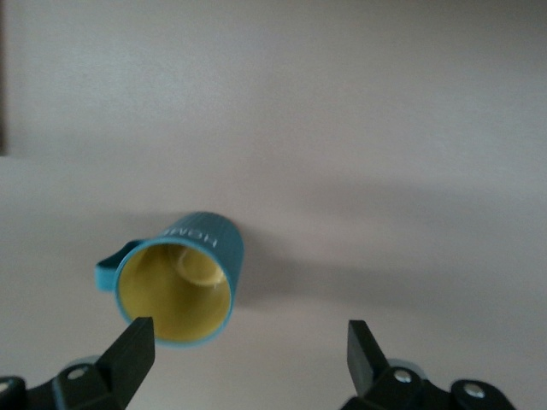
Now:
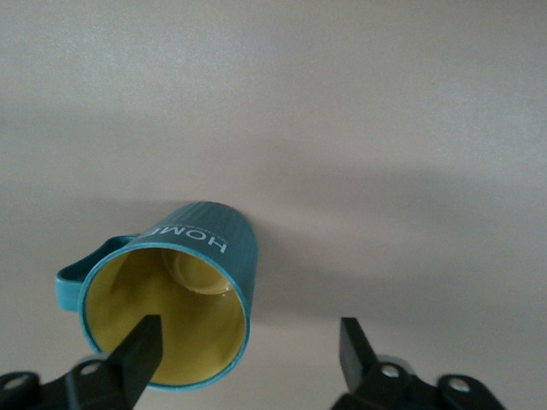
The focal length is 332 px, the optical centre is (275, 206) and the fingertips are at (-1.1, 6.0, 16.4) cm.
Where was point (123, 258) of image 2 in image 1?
[144, 251]
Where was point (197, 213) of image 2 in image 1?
[196, 220]
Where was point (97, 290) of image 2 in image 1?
[125, 276]
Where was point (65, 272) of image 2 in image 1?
[102, 263]
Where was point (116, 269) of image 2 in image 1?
[139, 260]
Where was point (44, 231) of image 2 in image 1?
[78, 237]
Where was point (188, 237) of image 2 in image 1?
[189, 236]
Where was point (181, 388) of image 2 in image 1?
[184, 344]
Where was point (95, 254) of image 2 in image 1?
[121, 251]
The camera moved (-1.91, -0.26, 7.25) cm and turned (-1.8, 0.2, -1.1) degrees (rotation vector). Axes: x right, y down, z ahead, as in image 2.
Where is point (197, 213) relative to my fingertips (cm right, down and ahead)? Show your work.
Match in image 1: (196, 220)
Lens distortion: small
With the camera's turn undone = (196, 220) rotated by (1.8, -0.2, 1.1) degrees = (195, 208)
Parallax in y = 208 - 213 = -5 px, too small to triangulate
Depth by eye: about 20.7 cm
Right of the camera = (x - centre x) * depth / focal length = (197 - 275) * 20.7 / 332 = -4.9 cm
Down from the camera = (y - centre y) * depth / focal length = (213 - 206) * 20.7 / 332 = 0.4 cm
Offset = (right, down, depth) - fingertips = (-4.9, 0.4, 20.7) - (-1.1, 6.0, 16.4) = (-3.8, -5.6, 4.3) cm
Is that point where the fingertips would close? no
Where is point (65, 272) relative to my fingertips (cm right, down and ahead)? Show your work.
Match in image 1: (102, 263)
Lens distortion: small
With the camera's turn undone = (102, 263) rotated by (1.8, -0.2, 1.1) degrees = (100, 249)
Parallax in x = 100 - 65 = 35 px
Pixels from centre = 100 - 275 = -175 px
Depth = (focal length * move right - pixels from centre * move ahead) / parallax = (332 * (-1.91) - (-175) * 7.25) / 35 = (-634.12 - (-1268.75)) / 35 = 634.63 / 35 = 18.1 cm
Right of the camera: about -11.6 cm
Down from the camera: about 3.7 cm
Offset = (right, down, depth) - fingertips = (-11.6, 3.7, 18.1) - (-1.1, 6.0, 16.4) = (-10.5, -2.3, 1.7) cm
Is that point where the fingertips would close? no
